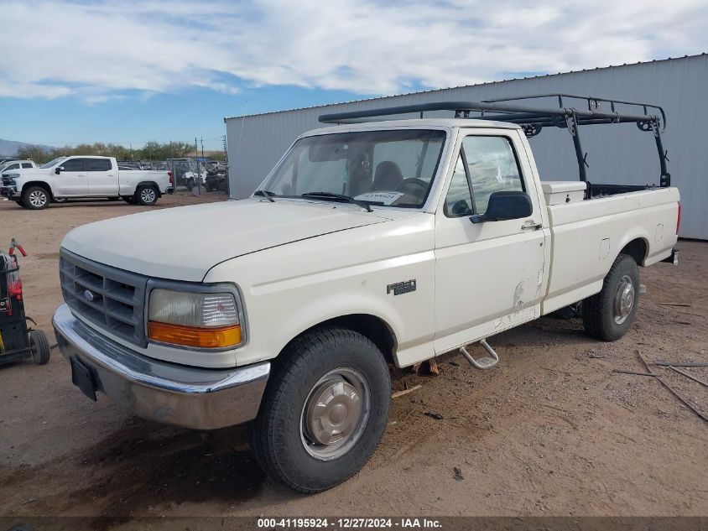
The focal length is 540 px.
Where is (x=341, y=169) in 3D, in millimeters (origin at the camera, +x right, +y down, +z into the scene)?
(-89, -701, 3945)

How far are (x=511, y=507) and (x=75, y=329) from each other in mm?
2689

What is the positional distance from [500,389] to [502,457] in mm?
1021

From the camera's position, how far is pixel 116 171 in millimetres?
20290

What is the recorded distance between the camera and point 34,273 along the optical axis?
8528 millimetres

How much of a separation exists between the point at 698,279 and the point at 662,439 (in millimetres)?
5490

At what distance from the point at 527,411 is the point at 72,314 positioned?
3.16 m

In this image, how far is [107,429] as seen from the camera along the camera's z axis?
3.70 metres

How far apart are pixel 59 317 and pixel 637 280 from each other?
17.0 feet

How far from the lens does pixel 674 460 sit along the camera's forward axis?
3.26 metres

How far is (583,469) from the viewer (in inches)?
125

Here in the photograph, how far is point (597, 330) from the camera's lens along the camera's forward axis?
5.23 m

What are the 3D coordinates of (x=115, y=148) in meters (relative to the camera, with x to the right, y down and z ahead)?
(-27.07, -13.23, 61.10)

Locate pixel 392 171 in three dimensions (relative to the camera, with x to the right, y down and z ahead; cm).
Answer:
(26, -65, 370)

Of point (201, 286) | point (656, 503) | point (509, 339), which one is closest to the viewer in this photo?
point (201, 286)

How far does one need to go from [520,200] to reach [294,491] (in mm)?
2124

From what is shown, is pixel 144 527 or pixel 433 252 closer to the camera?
pixel 144 527

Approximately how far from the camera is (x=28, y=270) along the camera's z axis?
8.77m

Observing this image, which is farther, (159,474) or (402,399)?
(402,399)

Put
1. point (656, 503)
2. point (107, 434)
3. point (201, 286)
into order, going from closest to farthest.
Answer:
point (201, 286)
point (656, 503)
point (107, 434)

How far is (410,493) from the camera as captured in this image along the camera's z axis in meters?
2.96

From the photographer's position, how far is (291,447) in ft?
8.94
